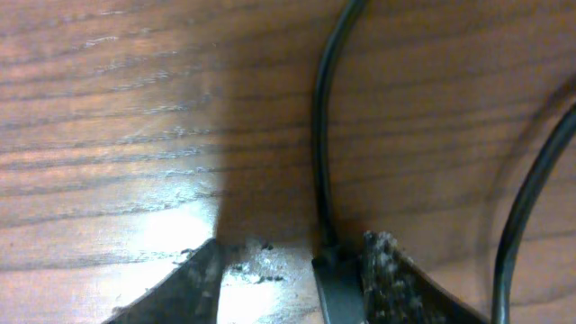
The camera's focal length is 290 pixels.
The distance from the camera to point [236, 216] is 3.8 inches.
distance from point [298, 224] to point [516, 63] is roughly 3.2 inches
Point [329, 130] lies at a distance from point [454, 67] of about 1.6 inches.
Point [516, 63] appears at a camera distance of 3.3 inches.
